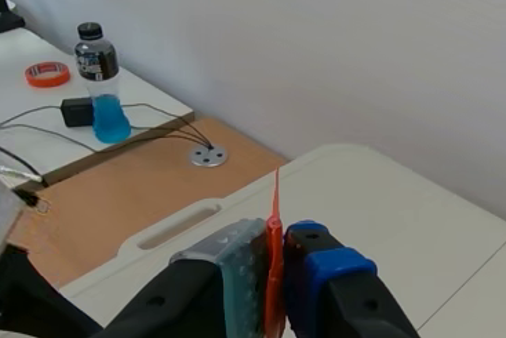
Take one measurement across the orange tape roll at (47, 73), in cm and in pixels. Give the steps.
Actual size ≈ 9.7 cm
Opposite edges: (25, 78), (69, 71)
Size in pixels = √((69 − 25)² + (78 − 71)²) = 45 px
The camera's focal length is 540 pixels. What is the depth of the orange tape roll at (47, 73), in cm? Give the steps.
Distance = focal length × actual size / size in pixels = 540 × 9.7 / 45 = 116.4 cm
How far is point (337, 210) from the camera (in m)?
0.632
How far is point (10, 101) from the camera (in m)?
1.162
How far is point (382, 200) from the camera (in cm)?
65.1
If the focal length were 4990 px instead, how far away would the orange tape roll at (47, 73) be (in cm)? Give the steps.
Distance = focal length × actual size / size in pixels = 4990 × 9.7 / 45 = 1075.6 cm
